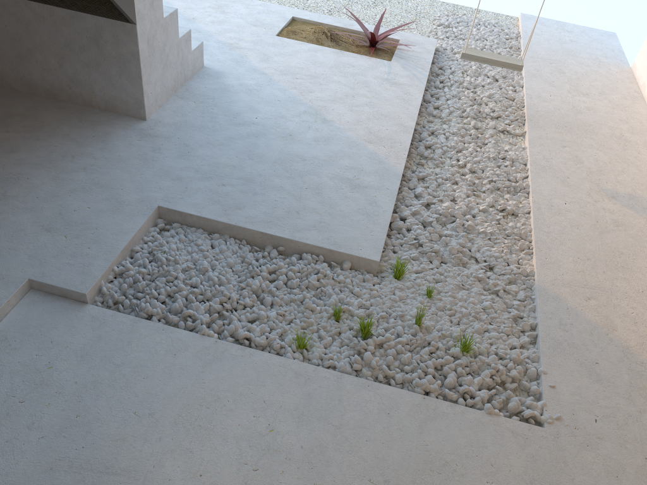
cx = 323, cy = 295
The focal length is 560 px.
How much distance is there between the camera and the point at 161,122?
353cm

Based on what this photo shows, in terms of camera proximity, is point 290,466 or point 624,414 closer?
point 290,466

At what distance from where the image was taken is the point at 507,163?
3.88m

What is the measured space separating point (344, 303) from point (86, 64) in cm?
219

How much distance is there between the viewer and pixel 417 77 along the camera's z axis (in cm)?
452

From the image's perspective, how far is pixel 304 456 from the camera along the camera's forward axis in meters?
2.07

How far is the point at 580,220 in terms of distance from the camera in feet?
11.3

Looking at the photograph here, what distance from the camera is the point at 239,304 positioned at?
2.58m

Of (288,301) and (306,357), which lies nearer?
(306,357)

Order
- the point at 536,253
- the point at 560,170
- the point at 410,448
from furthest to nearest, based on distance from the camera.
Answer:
the point at 560,170, the point at 536,253, the point at 410,448

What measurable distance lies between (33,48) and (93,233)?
4.93 feet

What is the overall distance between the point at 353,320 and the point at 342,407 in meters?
0.51

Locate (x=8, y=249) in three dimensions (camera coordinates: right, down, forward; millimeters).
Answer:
(-1444, -211, 2558)

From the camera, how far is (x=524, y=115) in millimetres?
4467

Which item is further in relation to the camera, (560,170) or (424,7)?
(424,7)

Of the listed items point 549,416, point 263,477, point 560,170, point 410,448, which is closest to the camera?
point 263,477

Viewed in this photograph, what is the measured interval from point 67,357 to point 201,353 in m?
0.53

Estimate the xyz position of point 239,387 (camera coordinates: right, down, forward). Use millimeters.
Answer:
(-340, 372, 2249)

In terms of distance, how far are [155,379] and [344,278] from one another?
1.06 meters

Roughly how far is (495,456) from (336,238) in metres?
1.33

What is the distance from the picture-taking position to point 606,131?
4.40 m

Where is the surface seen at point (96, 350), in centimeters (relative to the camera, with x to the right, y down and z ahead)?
(-93, 23, 229)

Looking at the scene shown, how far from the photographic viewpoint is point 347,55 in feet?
15.4
